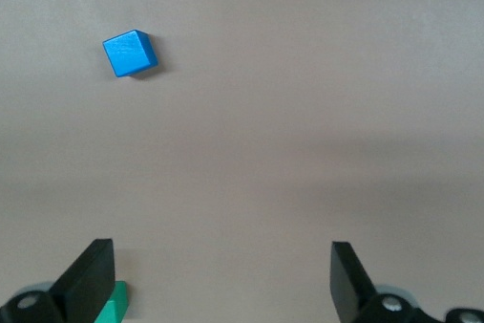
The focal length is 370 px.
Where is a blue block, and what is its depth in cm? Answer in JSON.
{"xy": [130, 52], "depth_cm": 47.6}
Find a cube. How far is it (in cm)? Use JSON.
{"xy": [111, 315], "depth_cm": 53.5}
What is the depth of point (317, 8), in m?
0.53
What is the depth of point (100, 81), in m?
0.53
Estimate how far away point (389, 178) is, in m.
0.57
